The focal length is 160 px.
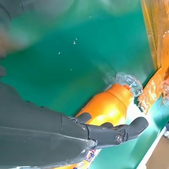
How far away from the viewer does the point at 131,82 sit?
30.6 cm

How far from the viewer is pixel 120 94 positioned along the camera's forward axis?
0.290 meters

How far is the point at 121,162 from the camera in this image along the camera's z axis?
581 mm

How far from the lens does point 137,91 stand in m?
0.307
